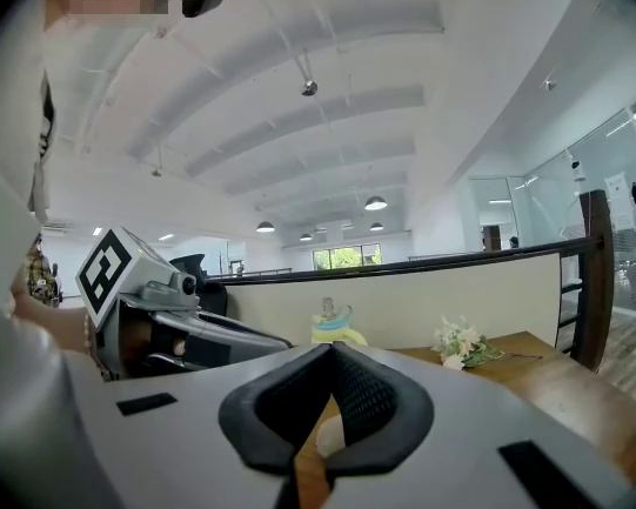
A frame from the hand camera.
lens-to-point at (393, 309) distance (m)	0.55
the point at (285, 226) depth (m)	5.80
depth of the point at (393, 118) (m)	2.61
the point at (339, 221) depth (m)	5.38
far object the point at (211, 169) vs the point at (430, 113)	point at (211, 169)
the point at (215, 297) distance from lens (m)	0.70
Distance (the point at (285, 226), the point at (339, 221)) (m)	1.78
